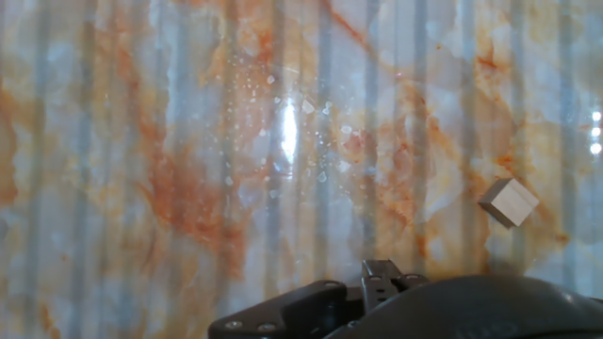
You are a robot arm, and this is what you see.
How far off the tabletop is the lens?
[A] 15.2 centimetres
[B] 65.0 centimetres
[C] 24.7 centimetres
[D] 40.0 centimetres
D

